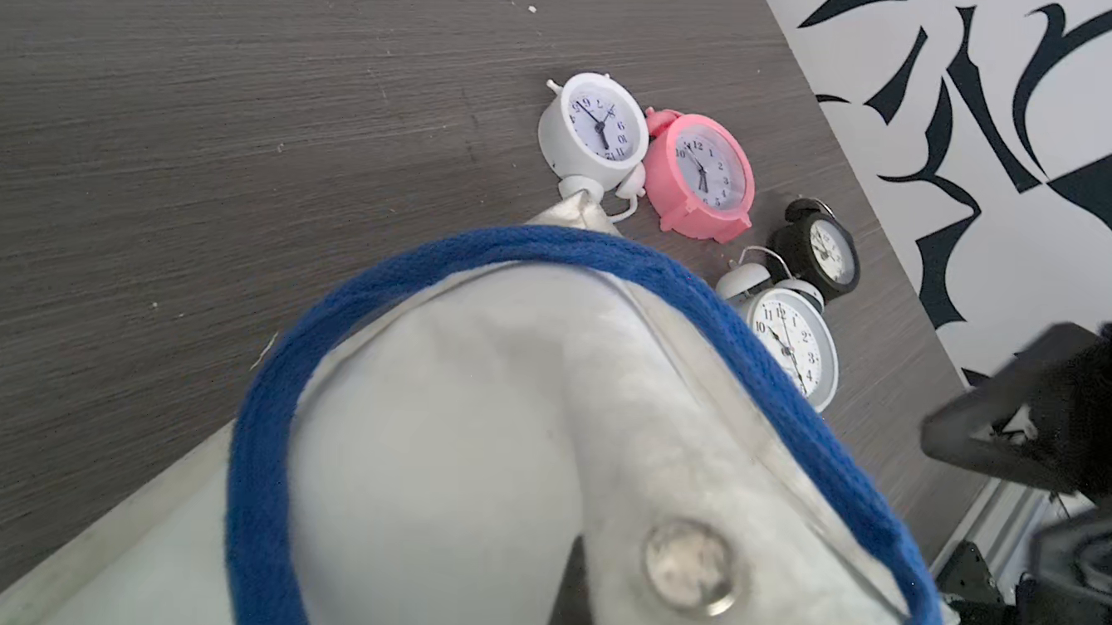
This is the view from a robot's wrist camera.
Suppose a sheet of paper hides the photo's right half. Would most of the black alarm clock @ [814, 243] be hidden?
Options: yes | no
yes

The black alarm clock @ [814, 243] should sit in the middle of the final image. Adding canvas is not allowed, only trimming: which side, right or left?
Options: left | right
left

